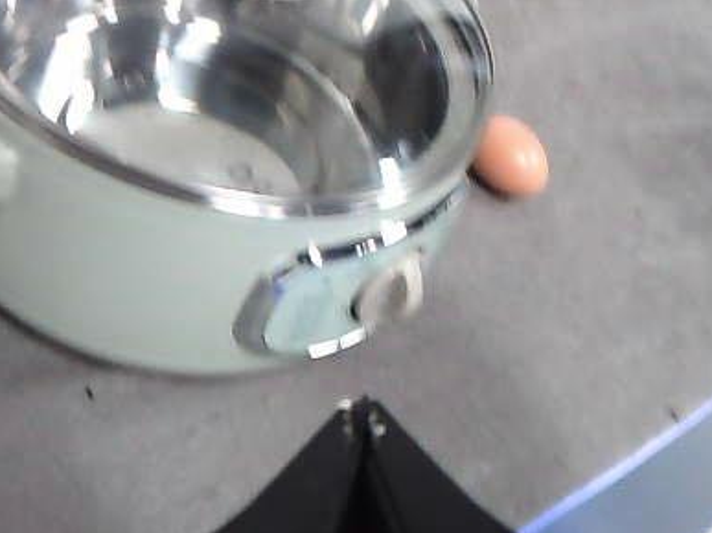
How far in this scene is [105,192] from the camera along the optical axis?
0.926ft

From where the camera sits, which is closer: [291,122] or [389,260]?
[389,260]

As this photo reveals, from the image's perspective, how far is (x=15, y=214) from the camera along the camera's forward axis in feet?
1.015

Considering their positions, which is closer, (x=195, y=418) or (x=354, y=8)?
(x=195, y=418)

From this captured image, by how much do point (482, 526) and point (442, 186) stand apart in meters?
0.252

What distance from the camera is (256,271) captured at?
1.012 ft

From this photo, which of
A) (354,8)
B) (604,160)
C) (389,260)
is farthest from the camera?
(604,160)

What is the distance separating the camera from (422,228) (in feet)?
1.092

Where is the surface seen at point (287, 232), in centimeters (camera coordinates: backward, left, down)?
(-29.7, 2.4, -1.2)

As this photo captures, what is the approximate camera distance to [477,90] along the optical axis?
382 mm

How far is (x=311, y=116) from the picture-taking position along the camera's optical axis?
0.456 metres

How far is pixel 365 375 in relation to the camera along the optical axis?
1.404ft

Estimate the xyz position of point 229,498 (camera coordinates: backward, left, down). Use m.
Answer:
(-0.368, 0.056, 0.102)

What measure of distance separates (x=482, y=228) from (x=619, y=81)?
242mm

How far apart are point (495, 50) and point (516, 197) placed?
156 millimetres

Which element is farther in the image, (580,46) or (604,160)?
(580,46)

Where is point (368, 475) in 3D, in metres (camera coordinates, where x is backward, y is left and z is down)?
(-0.107, -0.002, 0.027)

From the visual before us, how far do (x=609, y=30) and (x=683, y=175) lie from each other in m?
0.168

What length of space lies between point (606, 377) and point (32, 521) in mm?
311

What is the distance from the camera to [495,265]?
50.7 cm

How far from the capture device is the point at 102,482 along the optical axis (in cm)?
35.4

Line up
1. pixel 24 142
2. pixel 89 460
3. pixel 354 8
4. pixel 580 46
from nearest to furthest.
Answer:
pixel 24 142 → pixel 89 460 → pixel 354 8 → pixel 580 46

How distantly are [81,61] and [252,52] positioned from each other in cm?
8.8
